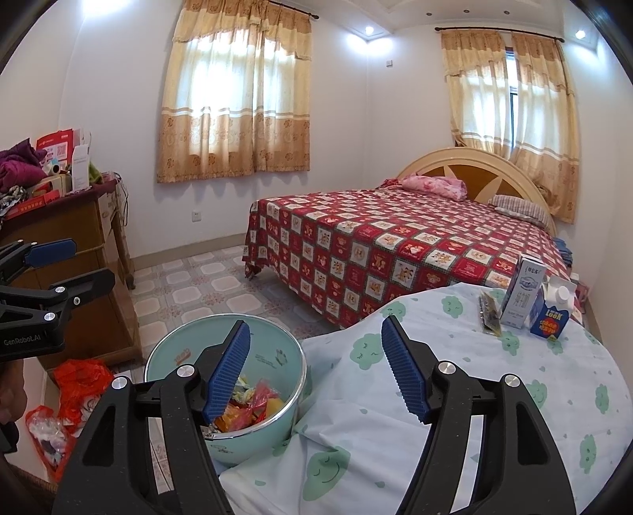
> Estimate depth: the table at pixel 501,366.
around 0.26 m
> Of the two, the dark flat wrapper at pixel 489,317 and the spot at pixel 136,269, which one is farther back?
the spot at pixel 136,269
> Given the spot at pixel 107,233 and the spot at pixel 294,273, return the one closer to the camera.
the spot at pixel 107,233
